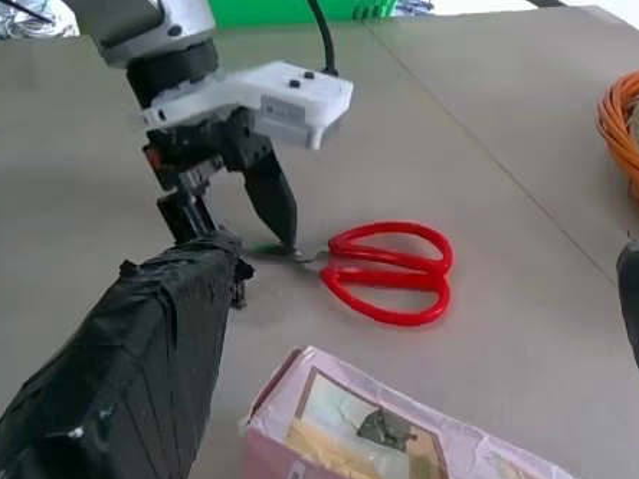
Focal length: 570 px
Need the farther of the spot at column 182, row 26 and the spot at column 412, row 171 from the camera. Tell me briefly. The spot at column 412, row 171 is further.
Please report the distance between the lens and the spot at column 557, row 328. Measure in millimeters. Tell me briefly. It's about 330 millimetres away.
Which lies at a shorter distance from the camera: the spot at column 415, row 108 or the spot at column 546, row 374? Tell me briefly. Going with the spot at column 546, row 374.
